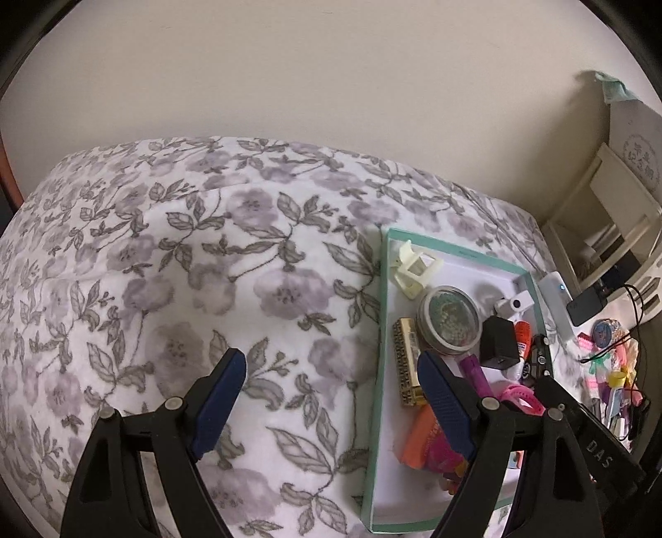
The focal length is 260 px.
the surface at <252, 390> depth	19.1 cm
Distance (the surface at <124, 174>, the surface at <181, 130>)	15.3 cm
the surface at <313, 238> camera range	28.5 cm
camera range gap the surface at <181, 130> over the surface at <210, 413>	31.4 cm
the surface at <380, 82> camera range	30.8 cm
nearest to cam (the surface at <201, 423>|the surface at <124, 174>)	the surface at <201, 423>
